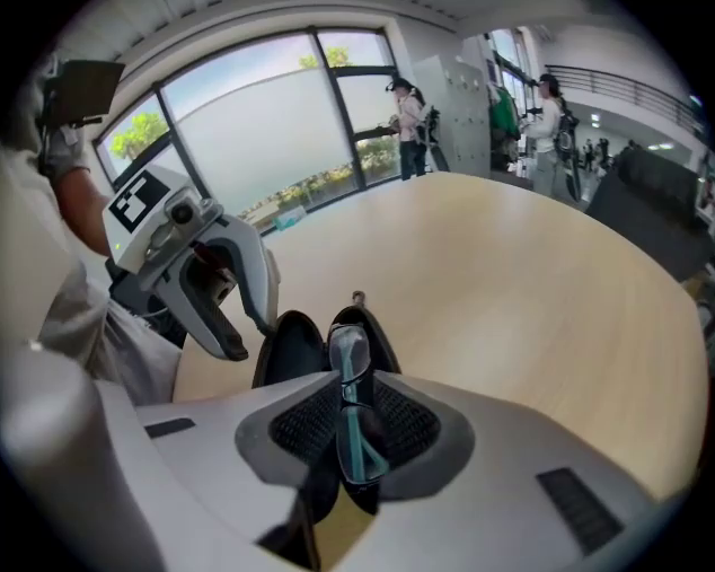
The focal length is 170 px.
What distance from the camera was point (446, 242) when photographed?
0.280 metres

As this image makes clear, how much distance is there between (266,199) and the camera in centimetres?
175.5

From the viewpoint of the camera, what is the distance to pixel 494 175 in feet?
7.089

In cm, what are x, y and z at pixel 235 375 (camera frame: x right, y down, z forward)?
(-17.6, 12.8, 19.6)

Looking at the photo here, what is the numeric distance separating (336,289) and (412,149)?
6.765 ft

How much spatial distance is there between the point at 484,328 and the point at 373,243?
9.59 inches

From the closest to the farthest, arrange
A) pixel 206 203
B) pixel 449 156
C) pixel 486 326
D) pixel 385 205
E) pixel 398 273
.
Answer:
pixel 206 203 → pixel 486 326 → pixel 398 273 → pixel 385 205 → pixel 449 156

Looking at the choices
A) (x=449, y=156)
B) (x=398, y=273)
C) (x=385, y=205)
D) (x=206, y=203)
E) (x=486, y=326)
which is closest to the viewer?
(x=206, y=203)

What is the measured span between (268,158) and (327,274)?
206.4 centimetres

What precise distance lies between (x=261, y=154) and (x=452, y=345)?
2286mm

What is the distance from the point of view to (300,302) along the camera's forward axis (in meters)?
0.267

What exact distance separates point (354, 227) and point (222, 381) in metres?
0.408

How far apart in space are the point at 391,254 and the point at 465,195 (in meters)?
0.336

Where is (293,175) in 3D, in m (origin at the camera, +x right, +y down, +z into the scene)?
(-0.745, -1.302, 1.733)

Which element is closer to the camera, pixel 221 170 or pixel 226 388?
pixel 226 388

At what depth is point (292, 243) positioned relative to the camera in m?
0.443

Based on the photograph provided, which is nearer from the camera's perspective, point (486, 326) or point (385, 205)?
point (486, 326)

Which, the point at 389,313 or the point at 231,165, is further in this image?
the point at 231,165

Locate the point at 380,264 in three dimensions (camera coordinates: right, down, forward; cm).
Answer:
(3.9, -3.6, 28.2)

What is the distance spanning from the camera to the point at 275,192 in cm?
175.9

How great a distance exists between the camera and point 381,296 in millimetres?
233

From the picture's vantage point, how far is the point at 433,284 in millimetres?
222

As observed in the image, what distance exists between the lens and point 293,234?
49.0 centimetres
